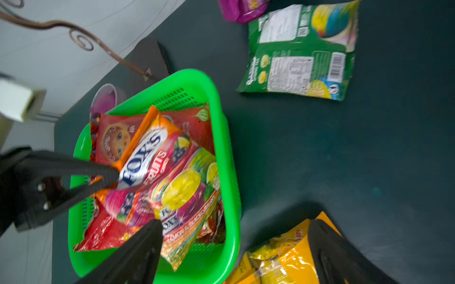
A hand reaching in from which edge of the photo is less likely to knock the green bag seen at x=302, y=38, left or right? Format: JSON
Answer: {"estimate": "left"}
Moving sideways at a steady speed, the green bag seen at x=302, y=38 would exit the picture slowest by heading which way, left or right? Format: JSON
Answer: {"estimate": "left"}
